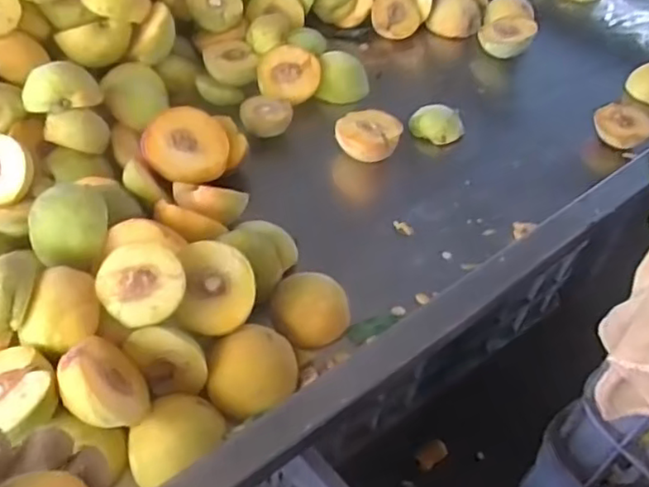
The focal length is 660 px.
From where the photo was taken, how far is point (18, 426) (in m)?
0.36

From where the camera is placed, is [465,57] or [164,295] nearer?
[164,295]

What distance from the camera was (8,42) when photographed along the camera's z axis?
593 millimetres

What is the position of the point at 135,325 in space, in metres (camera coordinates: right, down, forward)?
(-0.122, 0.053, 0.423)

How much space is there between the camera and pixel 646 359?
1.346 feet

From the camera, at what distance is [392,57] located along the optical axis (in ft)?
2.74

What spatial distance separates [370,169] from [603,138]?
0.788 ft

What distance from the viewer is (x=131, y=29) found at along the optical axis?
64.5 cm

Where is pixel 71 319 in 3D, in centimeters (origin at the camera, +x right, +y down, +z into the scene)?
(-16.0, 4.8, 41.7)

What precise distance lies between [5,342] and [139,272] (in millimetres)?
93

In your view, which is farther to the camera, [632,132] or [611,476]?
[632,132]

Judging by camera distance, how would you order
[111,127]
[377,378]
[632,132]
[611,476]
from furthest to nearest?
[632,132] → [111,127] → [611,476] → [377,378]

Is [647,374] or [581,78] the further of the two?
[581,78]

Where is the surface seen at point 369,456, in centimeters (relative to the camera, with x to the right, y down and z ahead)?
(5.7, 27.4, 84.0)

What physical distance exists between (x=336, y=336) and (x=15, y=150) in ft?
0.94

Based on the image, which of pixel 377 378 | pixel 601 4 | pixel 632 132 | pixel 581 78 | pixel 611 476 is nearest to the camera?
pixel 377 378

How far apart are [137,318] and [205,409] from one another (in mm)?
73

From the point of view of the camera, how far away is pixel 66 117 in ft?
1.80

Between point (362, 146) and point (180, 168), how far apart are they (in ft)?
0.56

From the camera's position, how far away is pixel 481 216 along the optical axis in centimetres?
59.6

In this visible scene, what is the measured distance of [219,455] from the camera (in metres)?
0.37

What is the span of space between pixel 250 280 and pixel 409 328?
0.11 metres

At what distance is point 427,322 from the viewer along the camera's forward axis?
454mm
